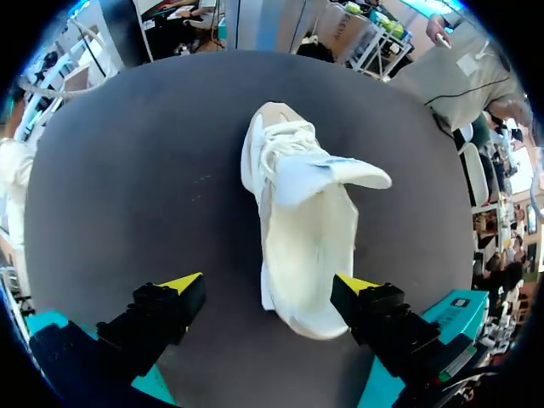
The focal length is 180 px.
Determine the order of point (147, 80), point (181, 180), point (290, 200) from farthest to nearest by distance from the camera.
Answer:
point (147, 80) > point (181, 180) > point (290, 200)

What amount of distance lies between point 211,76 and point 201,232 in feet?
0.979

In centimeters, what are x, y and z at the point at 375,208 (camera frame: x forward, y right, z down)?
(27.0, 17.9, 0.0)

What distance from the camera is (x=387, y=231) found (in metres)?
0.266

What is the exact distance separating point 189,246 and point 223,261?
0.166 ft

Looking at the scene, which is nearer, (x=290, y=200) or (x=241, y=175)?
(x=290, y=200)

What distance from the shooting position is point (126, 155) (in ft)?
0.737

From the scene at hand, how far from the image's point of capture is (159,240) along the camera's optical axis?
21.5 cm

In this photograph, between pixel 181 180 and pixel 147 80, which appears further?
pixel 147 80

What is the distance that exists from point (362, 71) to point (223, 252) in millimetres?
2201

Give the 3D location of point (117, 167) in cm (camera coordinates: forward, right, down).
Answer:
(21.9, -26.0, -7.1)

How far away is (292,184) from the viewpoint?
0.101 meters

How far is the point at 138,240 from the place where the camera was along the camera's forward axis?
0.209 m

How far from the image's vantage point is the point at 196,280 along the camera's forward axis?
8.9 centimetres

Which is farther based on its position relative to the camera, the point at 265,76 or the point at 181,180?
the point at 265,76

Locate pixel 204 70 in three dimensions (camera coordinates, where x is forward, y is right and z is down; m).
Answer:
(0.275, -0.137, -0.286)

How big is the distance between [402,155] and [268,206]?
1.192ft

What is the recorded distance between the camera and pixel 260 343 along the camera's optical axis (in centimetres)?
20.8

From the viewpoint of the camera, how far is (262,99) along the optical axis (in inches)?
10.89

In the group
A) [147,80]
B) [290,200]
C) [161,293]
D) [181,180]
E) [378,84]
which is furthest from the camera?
[378,84]

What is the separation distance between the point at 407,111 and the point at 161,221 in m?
0.650

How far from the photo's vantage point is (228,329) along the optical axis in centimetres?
20.7

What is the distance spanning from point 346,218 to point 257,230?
0.395 ft
